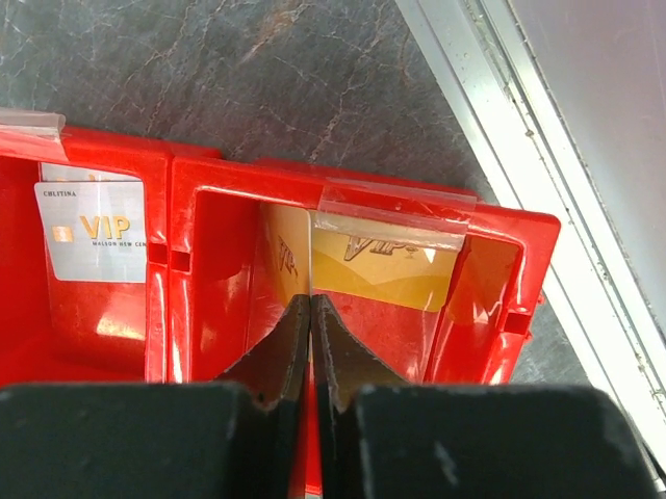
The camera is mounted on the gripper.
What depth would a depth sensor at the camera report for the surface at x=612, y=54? Roughly 168 millimeters from the viewpoint.
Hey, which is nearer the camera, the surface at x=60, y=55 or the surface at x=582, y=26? Looks like the surface at x=582, y=26.
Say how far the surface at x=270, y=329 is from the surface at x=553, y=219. roughly 148 millimeters
